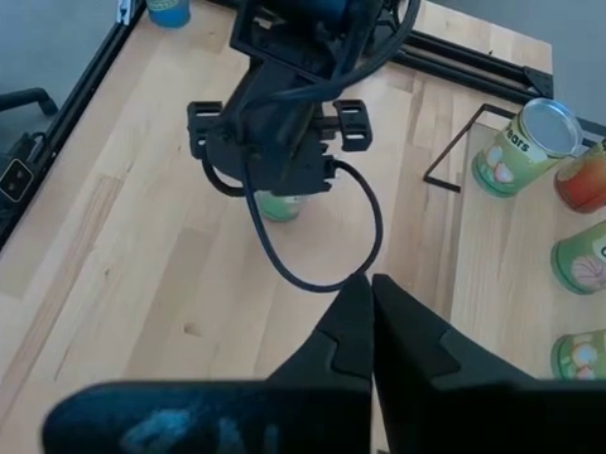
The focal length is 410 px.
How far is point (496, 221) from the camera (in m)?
0.474
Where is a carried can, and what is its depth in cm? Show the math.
Position in the image: (539, 139)
Endpoints: (505, 129), (547, 171)
Apparent span = √((547 − 505)² + (171 − 129)²) = 59 px
Real span ≈ 6.2 cm
Distance from the camera = focal length × real span ÷ apparent span = 410 × 6.2 ÷ 59 = 43.1 cm
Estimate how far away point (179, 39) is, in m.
0.665
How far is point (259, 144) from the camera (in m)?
0.285
